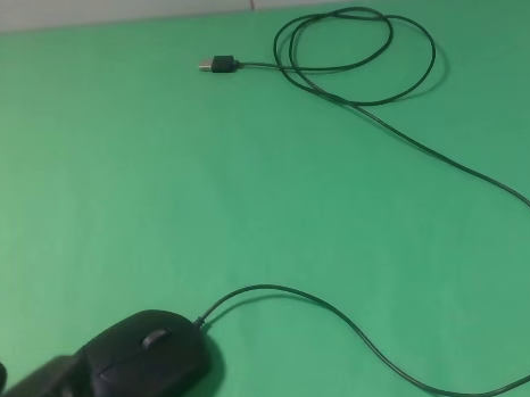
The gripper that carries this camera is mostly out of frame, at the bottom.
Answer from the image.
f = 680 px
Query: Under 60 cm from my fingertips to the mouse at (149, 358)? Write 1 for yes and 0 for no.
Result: 1
